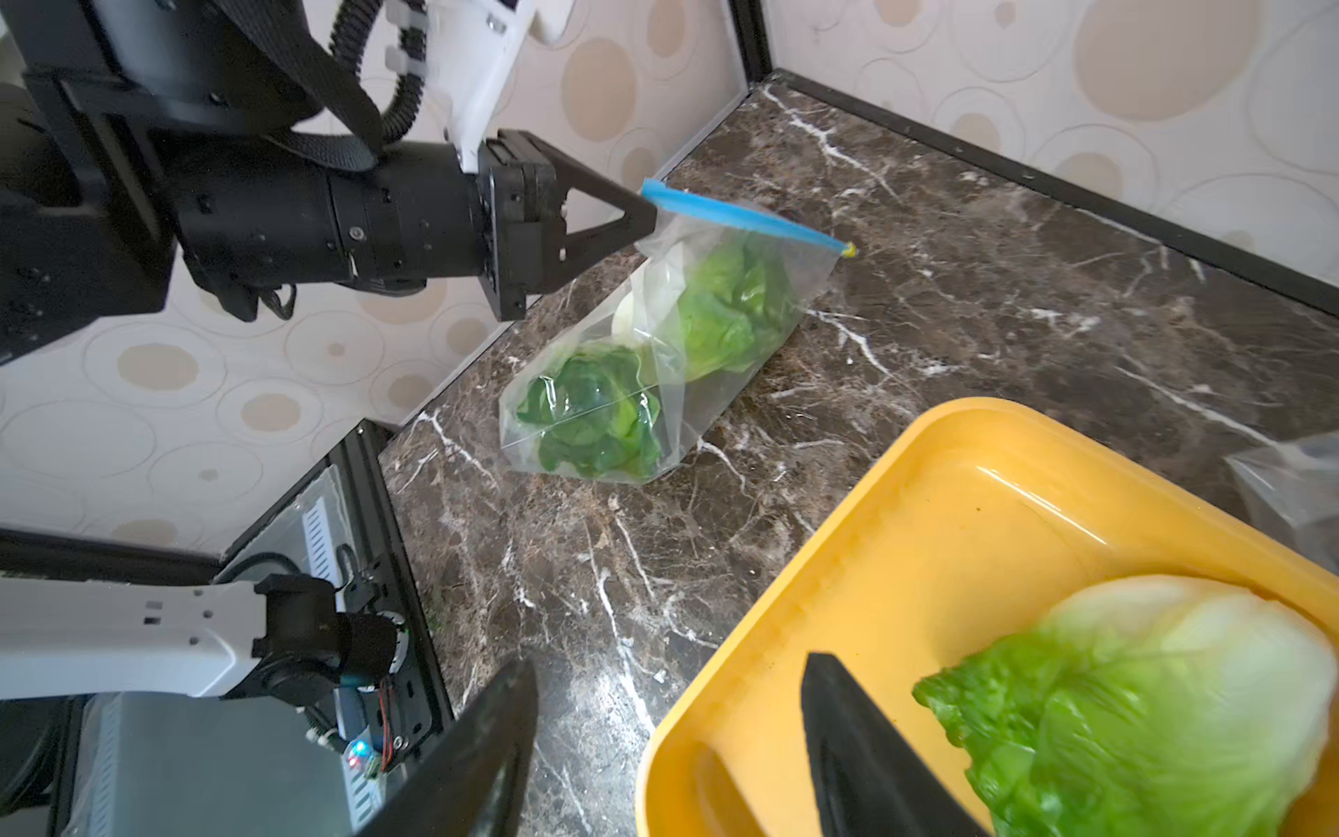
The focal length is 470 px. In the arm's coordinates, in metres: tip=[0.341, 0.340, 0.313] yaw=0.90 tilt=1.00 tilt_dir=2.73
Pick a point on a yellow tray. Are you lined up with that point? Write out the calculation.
Yellow tray: pixel (997, 513)
Going straight down, the gripper lands at: (818, 682)
Error right in the picture ≈ 0.138 m
Error up in the picture ≈ 0.102 m
Picture right, in the arm's axes = (cos(yaw), sin(yaw)) = (cos(0.90), sin(0.90)) = (0.622, 0.783)
Picture up, in the arm's axes = (-sin(yaw), cos(yaw)) = (-0.783, 0.622)
Move = error right * picture right + error up * picture up = 0.138 * (0.622, 0.783) + 0.102 * (-0.783, 0.622) = (0.006, 0.171) m
Goal = tip + move = (0.341, 0.340) + (0.006, 0.171) = (0.347, 0.511) m
Length of the move = sqrt(0.006^2 + 0.171^2) = 0.171 m
Lined up (within 0.02 m)? 0.171 >= 0.02, so no
